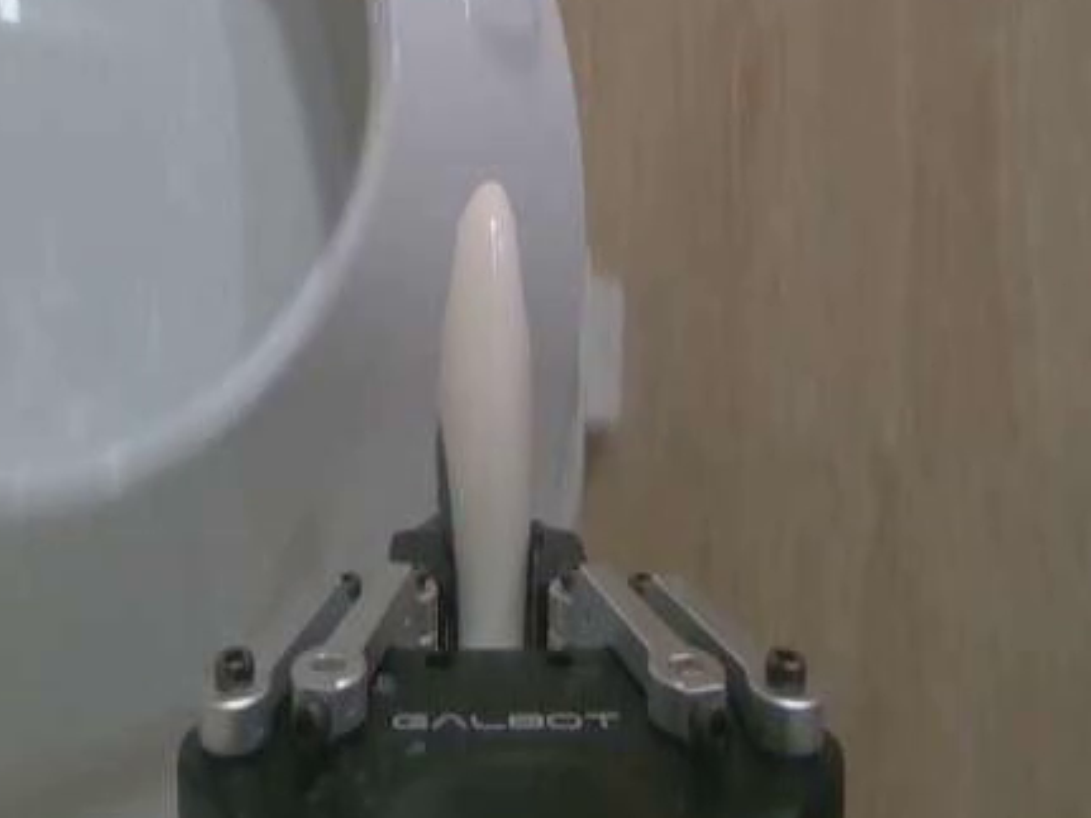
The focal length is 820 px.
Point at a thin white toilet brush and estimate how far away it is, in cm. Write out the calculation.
Pixel: (482, 414)
Opposite edges: (441, 416), (532, 416)
Apparent span = 532 - 441 = 91 px
Actual span ≈ 2.0 cm
Distance = focal length × actual span / apparent span = 820 × 2.0 / 91 = 18.0 cm
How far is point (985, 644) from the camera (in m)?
0.449
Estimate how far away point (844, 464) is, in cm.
52.0
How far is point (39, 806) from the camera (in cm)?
23.7
